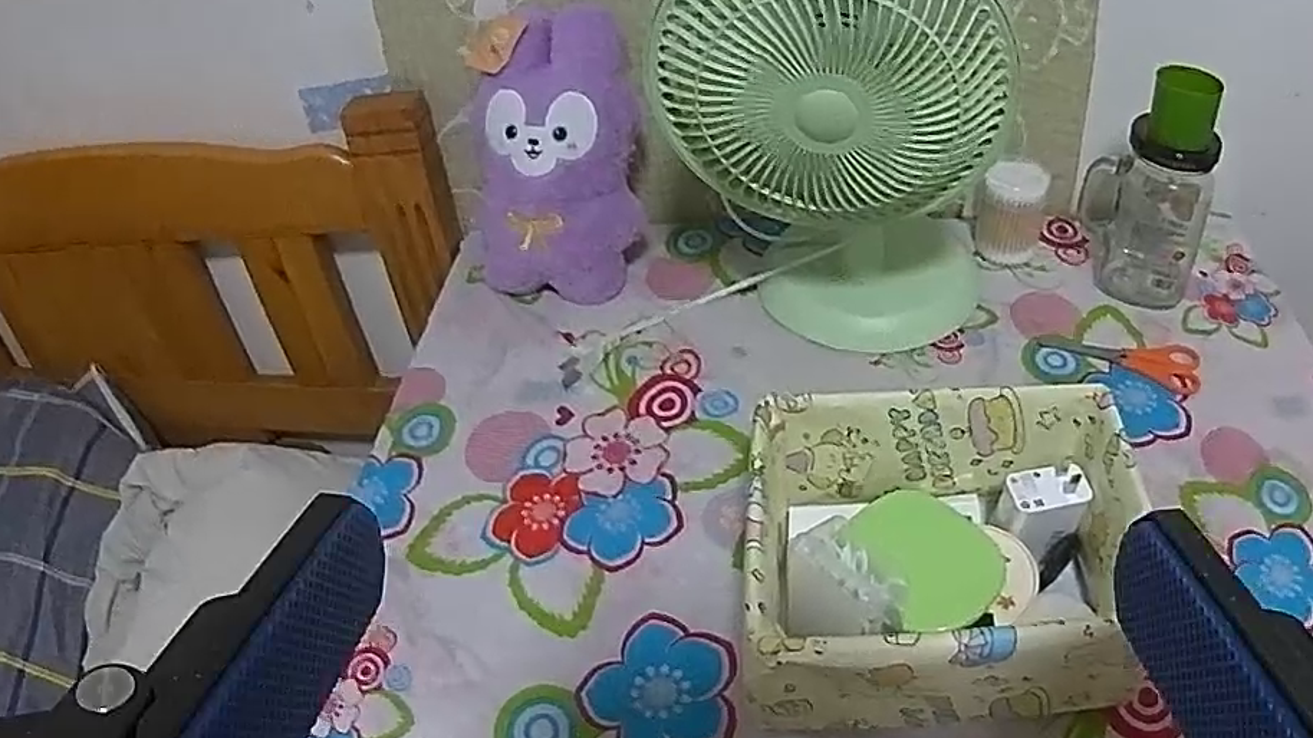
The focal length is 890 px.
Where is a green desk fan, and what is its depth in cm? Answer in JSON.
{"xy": [833, 122], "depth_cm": 48.1}
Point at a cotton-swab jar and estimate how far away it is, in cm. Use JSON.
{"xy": [1013, 211], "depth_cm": 68.2}
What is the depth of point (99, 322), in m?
0.827
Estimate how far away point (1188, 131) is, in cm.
57.2
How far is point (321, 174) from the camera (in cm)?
71.4
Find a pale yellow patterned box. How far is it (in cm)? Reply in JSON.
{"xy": [933, 668], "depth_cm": 34.5}
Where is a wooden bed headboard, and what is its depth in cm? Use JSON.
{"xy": [158, 251], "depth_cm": 77.2}
